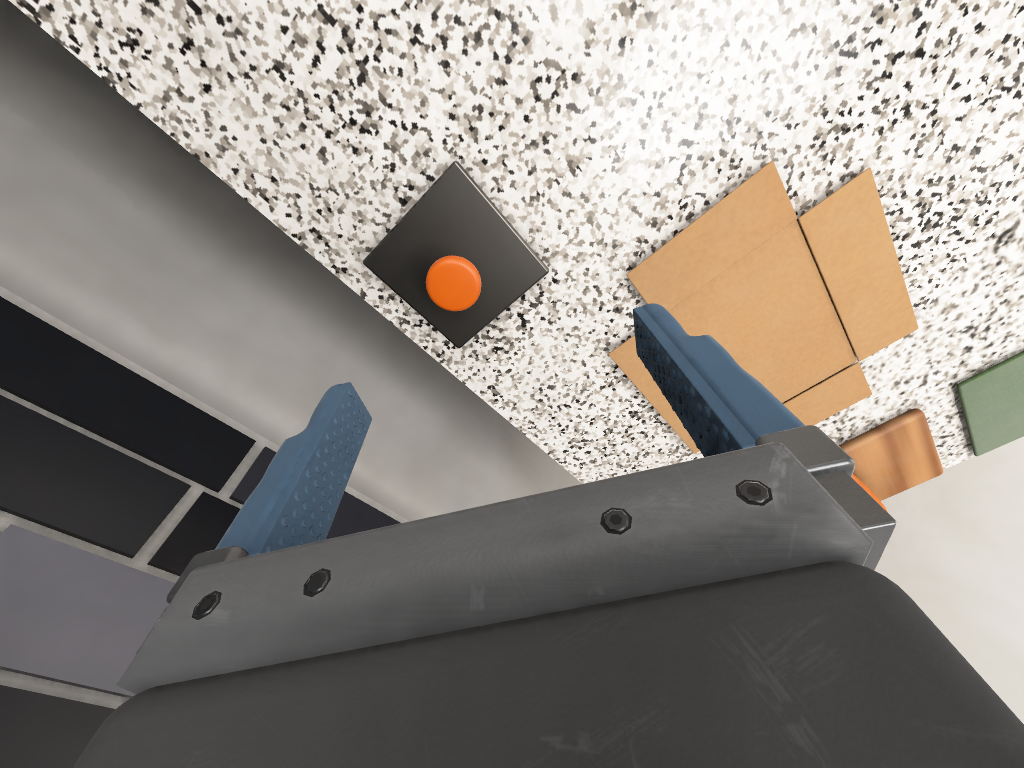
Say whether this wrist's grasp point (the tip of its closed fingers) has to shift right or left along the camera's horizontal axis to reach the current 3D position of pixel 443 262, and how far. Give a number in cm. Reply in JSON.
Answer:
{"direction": "left", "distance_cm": 4.5}

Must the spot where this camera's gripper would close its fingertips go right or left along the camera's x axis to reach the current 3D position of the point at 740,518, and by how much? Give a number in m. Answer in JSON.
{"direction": "right", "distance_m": 0.040}

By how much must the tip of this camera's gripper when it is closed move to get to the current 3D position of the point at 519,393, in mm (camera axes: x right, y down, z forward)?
(16, 17, 289)

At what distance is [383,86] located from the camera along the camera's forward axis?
0.284 m

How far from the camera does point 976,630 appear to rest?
814 mm

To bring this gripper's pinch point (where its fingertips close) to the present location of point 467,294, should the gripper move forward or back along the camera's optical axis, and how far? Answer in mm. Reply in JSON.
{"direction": "forward", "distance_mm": 160}

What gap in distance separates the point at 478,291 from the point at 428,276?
4.0cm

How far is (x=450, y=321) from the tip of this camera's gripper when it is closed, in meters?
0.238

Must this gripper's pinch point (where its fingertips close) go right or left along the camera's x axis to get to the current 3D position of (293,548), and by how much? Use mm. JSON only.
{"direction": "left", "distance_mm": 33}

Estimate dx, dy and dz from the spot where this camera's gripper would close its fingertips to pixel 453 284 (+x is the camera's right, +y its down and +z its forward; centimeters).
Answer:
(-3.9, -7.2, 15.5)

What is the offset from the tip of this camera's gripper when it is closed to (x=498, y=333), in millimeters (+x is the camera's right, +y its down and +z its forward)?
(-6, -45, 246)

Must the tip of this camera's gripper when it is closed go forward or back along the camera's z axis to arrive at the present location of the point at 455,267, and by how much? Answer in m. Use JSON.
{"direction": "forward", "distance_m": 0.148}

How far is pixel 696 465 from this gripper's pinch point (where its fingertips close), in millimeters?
99

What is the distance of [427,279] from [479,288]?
0.041 metres

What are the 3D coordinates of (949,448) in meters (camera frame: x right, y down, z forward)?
(0.590, 0.087, 0.528)

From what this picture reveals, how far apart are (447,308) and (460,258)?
41 mm

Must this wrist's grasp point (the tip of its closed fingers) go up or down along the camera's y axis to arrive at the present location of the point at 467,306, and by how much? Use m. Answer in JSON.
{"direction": "up", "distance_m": 0.057}

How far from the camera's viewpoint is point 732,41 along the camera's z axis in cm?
27.9

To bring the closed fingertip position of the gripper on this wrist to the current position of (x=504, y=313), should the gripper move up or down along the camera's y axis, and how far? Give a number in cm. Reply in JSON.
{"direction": "up", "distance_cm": 6.3}

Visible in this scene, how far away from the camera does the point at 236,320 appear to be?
0.602 metres
